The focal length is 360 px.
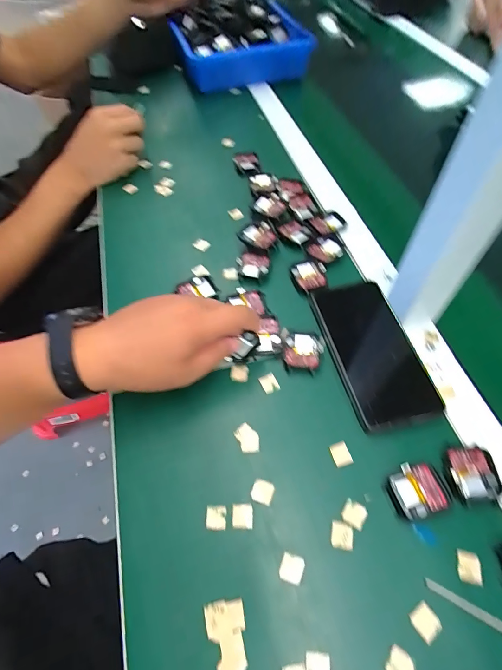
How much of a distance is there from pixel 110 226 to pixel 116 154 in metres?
0.10

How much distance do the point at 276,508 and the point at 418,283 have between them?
239 millimetres

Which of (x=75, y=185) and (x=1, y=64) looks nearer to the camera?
(x=75, y=185)

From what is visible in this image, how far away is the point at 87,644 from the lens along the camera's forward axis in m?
0.31

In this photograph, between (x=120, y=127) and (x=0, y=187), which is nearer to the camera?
(x=120, y=127)

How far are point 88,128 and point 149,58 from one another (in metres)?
0.43

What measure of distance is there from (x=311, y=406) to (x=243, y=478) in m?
0.09

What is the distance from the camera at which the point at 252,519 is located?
0.932 ft

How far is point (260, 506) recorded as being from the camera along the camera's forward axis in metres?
0.29

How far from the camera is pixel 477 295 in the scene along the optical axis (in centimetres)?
74.6

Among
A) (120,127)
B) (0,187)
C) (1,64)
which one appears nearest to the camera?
(120,127)

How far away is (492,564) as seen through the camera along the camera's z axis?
263 millimetres

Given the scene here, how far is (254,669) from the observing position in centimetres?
23.3

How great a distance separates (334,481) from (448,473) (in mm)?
92

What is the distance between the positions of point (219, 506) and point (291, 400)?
11.2cm

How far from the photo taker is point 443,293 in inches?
13.55

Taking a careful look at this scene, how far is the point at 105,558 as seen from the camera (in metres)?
0.40

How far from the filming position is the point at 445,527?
0.906 ft

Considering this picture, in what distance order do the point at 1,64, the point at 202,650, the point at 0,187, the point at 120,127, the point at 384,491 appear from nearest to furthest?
the point at 202,650
the point at 384,491
the point at 120,127
the point at 1,64
the point at 0,187

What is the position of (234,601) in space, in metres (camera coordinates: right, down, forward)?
(-0.011, 0.189, 0.252)

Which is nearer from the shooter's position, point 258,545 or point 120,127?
point 258,545

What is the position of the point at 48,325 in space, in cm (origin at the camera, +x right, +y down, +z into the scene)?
(-16.4, -0.8, 29.1)

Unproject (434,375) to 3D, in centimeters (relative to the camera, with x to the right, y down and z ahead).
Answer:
(17.9, 4.0, 35.4)
